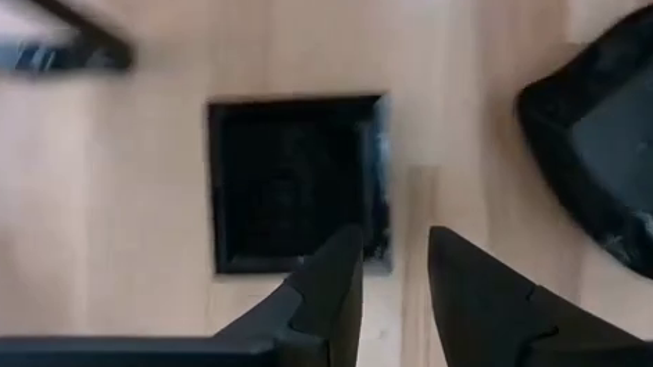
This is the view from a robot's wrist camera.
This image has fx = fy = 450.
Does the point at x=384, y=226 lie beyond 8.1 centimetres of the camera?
Yes
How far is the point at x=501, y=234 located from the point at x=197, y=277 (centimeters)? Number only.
12.0
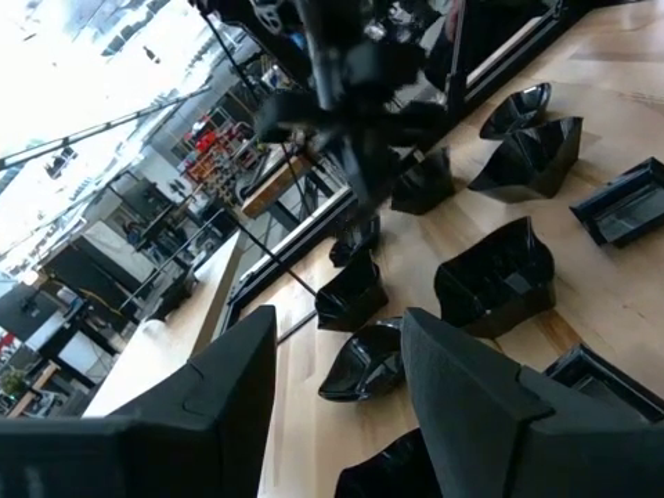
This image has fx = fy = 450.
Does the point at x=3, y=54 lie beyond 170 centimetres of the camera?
Yes
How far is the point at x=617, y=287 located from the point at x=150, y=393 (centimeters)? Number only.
31.3
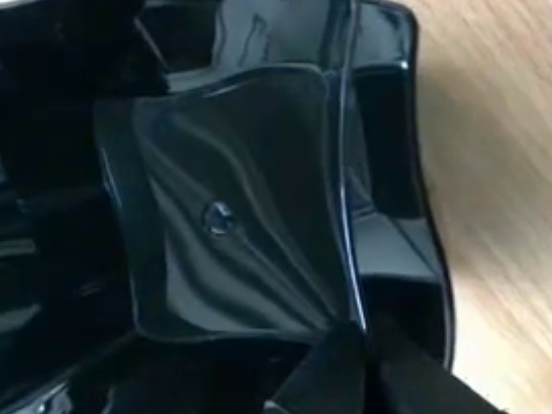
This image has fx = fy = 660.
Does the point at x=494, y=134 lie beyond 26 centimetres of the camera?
No
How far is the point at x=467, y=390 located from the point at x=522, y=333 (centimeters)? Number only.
8.6
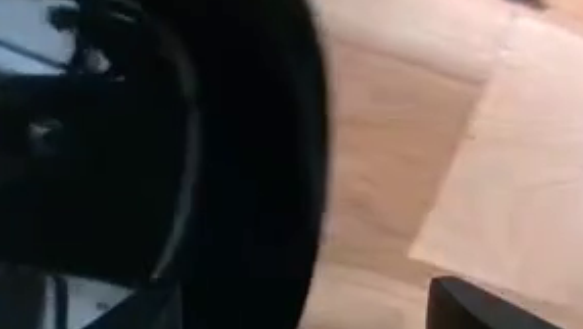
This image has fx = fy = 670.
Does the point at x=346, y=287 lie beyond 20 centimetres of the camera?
No
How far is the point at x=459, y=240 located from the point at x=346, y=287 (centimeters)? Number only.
2.2
